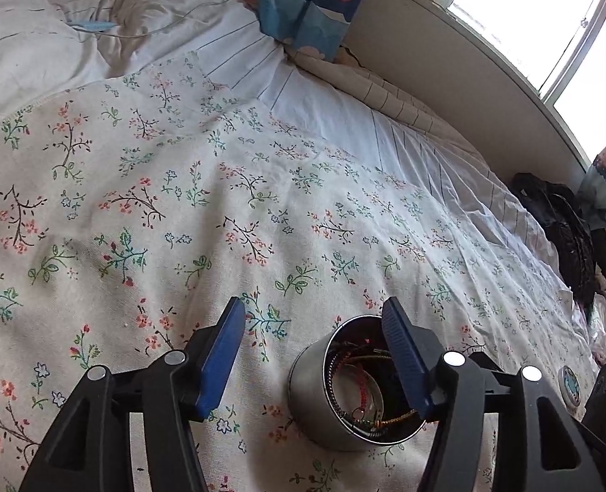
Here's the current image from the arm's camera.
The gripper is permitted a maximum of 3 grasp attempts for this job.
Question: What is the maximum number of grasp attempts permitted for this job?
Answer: The maximum permitted is 3 grasp attempts.

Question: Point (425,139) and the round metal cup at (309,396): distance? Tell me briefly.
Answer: Around 746 millimeters.

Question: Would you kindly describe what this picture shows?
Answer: The picture shows a bed with a floral cover beneath a window, with an open metal container of strands and bands lying on it near the dark, blue-padded fingers of a gripper.

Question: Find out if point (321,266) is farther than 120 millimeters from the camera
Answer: yes

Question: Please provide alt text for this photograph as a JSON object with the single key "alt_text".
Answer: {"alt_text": "Two dark gripper fingers with blue pads in front of a metal container holding cords and beaded strands on a floral bedspread."}

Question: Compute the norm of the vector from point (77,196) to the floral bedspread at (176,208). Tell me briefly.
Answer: I get 94 millimeters.

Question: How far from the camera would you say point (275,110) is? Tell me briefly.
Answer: I'd say 486 millimeters.

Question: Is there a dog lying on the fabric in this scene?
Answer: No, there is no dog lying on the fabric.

